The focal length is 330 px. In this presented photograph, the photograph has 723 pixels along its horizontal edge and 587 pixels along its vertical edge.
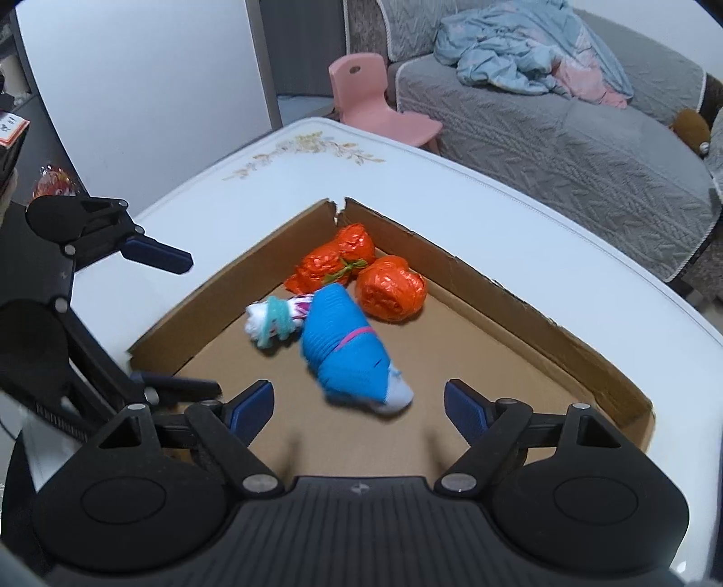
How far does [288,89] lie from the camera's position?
1963 mm

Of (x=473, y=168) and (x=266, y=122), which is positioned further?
(x=266, y=122)

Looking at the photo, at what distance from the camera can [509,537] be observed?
0.040 meters

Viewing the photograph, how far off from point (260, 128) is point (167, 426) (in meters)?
1.554

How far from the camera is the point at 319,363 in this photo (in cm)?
21.2

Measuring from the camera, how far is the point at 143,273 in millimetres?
332

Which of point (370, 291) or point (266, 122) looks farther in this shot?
point (266, 122)

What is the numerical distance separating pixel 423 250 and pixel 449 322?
6.0cm

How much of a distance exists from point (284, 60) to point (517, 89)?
1.686 metres

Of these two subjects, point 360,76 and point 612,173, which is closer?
point 612,173

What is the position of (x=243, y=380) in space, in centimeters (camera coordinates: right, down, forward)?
(-8.7, 5.7, 24.2)

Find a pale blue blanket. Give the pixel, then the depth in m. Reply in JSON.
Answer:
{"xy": [519, 40], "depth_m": 0.762}

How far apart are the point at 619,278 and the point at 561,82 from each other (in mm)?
941

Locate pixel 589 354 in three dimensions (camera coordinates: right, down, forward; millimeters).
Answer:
(158, 34, 189)

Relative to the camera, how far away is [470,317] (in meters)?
0.258

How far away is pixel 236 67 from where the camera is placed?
3.421ft

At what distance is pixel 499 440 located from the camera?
7.0cm

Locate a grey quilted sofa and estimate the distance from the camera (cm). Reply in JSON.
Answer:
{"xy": [564, 149], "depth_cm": 76.9}

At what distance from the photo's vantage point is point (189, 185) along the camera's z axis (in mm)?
433
